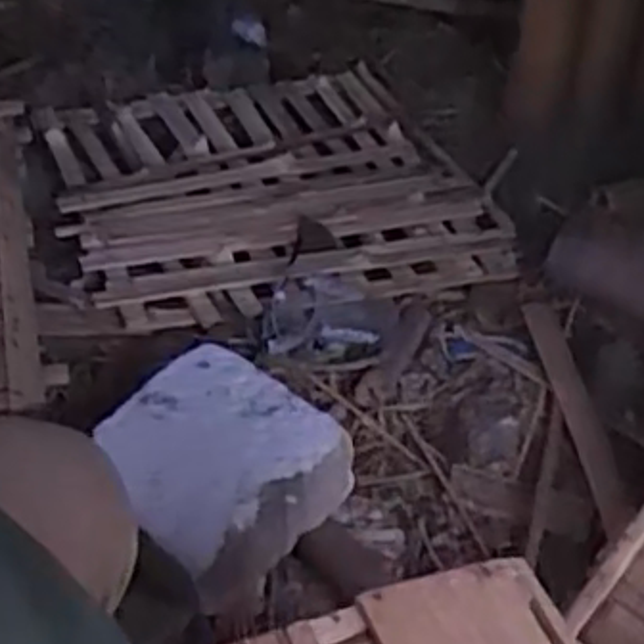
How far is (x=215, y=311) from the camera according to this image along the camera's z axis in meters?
1.164

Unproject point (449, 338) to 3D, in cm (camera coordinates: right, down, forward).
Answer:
(13.6, 1.7, 121.5)

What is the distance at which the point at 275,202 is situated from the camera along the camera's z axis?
1.294m

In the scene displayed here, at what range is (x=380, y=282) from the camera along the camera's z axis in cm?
124.2

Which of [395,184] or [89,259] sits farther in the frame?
[395,184]

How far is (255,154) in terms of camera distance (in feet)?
4.354

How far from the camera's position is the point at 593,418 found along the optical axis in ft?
3.751

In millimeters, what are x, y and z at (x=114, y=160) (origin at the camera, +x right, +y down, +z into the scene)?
(-269, -209, 1453)

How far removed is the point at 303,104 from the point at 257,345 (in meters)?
0.469

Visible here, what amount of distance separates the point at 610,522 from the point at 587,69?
85.5 cm

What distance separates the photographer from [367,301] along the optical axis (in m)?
1.221

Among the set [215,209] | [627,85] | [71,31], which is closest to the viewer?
[215,209]

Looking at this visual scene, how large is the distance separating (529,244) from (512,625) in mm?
730

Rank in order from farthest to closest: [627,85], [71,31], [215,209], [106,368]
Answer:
1. [627,85]
2. [71,31]
3. [215,209]
4. [106,368]

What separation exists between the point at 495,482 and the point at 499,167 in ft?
1.692

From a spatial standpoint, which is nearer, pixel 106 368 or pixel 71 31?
pixel 106 368

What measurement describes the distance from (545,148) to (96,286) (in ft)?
2.254

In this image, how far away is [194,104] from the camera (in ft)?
4.712

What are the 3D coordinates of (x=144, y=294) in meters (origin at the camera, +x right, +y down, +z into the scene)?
(-0.182, -0.029, 1.158)

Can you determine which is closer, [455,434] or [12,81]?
[455,434]

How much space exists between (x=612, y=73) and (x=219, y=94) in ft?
2.136

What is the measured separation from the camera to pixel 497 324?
1.265m

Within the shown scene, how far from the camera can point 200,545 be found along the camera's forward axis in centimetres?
90.4
